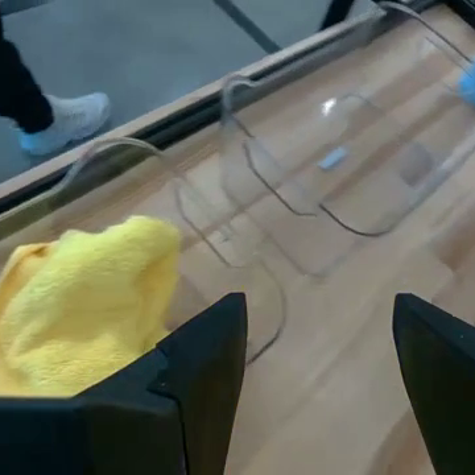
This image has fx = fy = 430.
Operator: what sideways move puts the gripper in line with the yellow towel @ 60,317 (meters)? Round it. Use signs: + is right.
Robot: -0.15
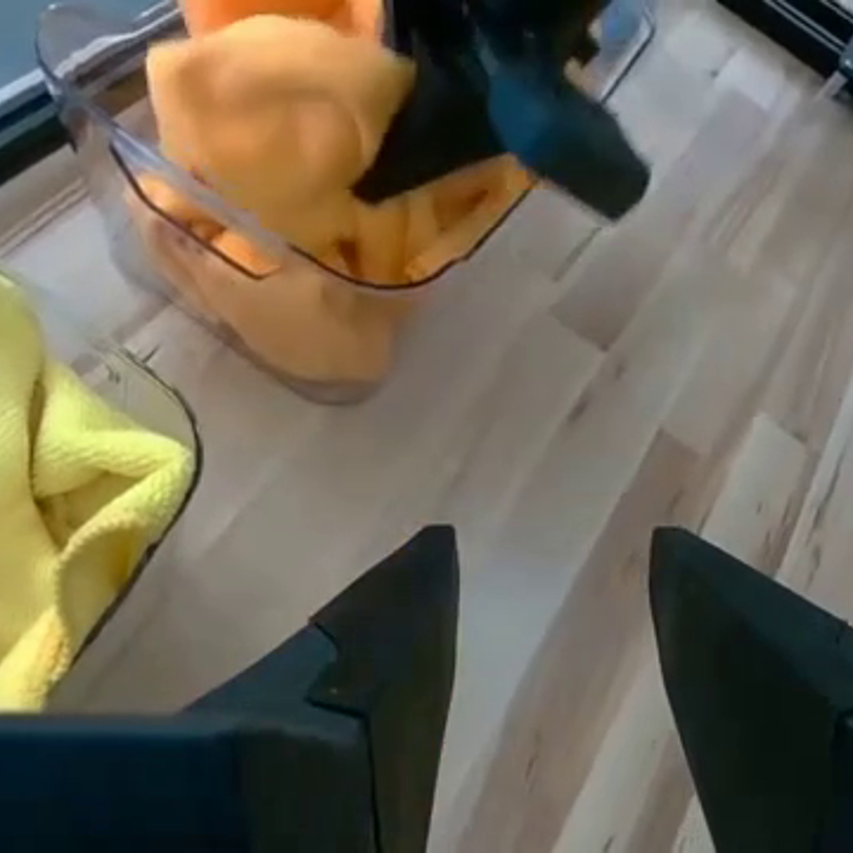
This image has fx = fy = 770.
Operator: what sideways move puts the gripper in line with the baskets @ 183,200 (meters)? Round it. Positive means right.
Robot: -0.13
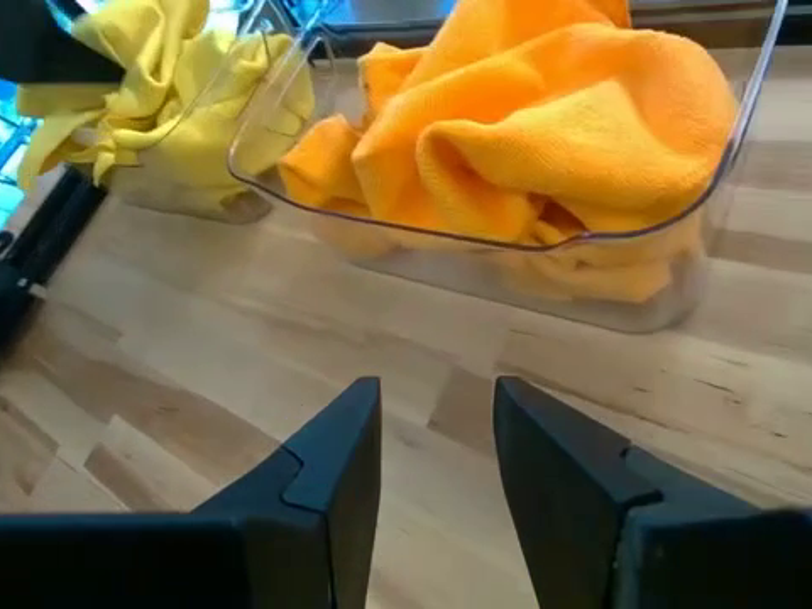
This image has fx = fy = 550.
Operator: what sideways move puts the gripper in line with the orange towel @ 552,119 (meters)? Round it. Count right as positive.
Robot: +0.06
